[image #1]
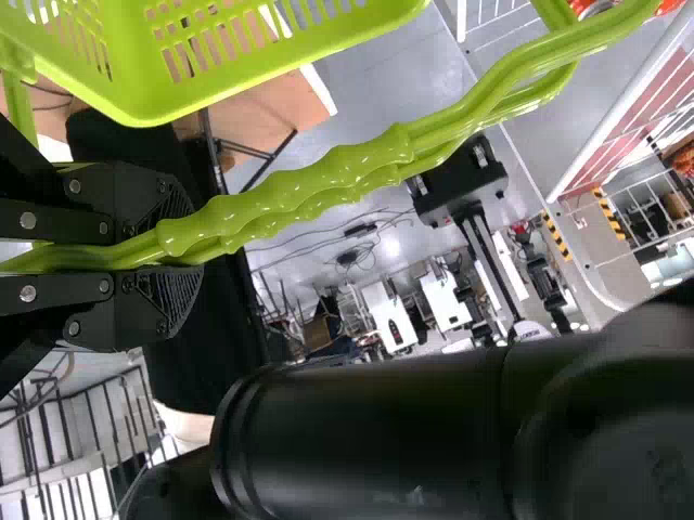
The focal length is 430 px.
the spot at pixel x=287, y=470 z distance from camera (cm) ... 18.0
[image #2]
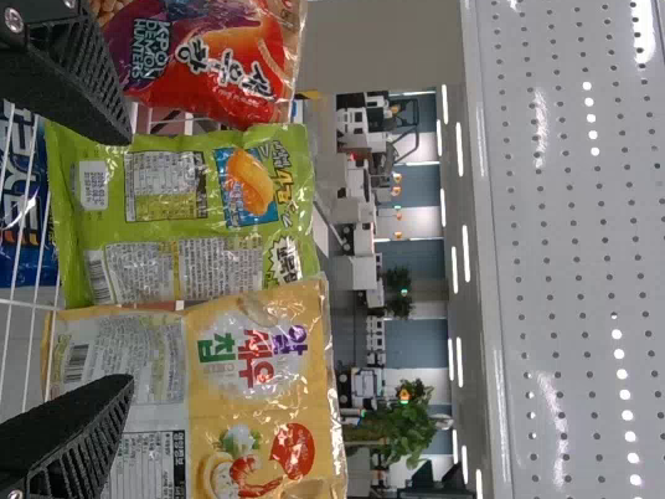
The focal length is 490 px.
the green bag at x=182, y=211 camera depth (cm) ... 40.1
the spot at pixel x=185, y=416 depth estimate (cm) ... 36.3
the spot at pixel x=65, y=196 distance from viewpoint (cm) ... 38.4
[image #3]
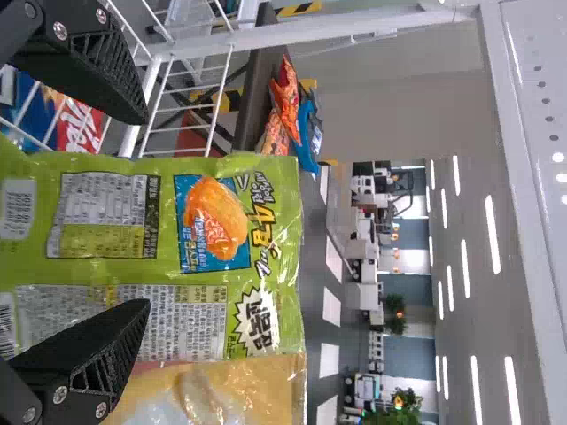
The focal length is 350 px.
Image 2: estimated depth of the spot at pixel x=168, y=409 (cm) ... 36.4
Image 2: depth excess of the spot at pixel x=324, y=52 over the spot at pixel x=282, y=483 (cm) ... 178.5
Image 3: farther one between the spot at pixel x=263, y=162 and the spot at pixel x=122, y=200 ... spot at pixel x=263, y=162
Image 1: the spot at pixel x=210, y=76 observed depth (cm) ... 30.4
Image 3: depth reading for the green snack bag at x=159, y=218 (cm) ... 22.8
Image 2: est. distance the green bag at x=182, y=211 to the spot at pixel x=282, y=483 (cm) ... 23.1
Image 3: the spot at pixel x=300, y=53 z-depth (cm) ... 185.3
